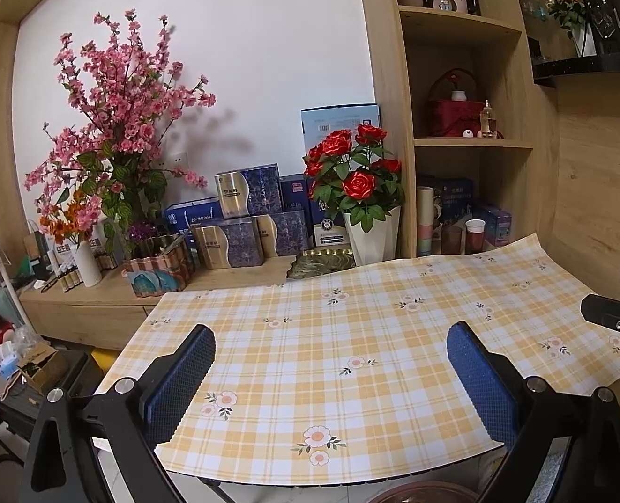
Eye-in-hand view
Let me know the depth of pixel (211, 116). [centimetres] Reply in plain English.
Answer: Pixel (211, 116) sits 99.4 centimetres from the camera.
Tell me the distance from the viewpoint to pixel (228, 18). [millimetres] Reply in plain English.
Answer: The depth of pixel (228, 18) is 819 millimetres.
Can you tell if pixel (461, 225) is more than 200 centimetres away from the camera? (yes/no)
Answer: No.
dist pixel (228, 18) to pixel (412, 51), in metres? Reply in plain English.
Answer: Pixel (228, 18) and pixel (412, 51) are 0.723 metres apart.
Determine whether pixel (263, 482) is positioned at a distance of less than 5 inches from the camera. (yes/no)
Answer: No.
